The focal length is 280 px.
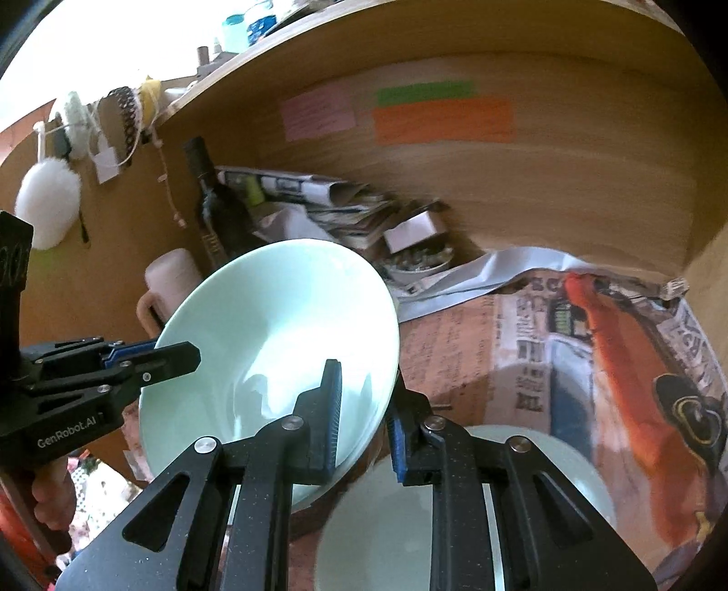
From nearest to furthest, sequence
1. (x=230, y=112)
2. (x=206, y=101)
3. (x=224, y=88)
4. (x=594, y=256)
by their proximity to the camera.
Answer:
(x=224, y=88) → (x=206, y=101) → (x=594, y=256) → (x=230, y=112)

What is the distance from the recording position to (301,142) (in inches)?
17.20

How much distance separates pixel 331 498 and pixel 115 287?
395 millimetres

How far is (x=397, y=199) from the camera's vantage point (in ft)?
1.387

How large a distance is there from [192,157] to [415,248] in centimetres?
32.8

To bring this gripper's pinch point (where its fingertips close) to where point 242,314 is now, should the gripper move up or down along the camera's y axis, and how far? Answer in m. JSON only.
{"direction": "up", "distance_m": 0.028}

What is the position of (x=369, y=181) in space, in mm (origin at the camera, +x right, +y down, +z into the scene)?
(20, -196, 427)

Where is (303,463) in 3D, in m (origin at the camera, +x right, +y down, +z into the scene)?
(-0.014, 0.043, 0.066)

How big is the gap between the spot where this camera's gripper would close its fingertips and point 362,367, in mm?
7

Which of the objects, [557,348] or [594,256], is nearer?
[557,348]

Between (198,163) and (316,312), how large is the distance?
0.914 ft

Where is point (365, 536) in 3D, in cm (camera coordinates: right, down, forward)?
(0.6, 15.2, 13.5)

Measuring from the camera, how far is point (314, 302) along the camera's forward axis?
0.520ft

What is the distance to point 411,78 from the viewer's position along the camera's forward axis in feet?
0.959

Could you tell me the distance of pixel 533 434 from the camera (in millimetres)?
156

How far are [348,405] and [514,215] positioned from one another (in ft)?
1.174

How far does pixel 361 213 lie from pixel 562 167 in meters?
0.287

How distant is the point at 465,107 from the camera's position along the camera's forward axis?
28.6 cm

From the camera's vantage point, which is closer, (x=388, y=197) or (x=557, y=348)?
(x=557, y=348)

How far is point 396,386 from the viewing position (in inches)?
3.79

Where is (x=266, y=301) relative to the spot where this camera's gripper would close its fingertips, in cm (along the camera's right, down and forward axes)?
(-5.6, -3.7, 3.8)

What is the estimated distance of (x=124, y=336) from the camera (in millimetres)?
320

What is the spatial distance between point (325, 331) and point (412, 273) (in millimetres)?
235

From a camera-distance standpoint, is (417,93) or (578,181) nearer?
(578,181)

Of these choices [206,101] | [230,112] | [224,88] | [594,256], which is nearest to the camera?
[224,88]

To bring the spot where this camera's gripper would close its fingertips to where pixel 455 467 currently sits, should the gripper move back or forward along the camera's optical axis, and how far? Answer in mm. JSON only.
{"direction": "back", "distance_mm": 70}

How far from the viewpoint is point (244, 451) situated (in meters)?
0.067
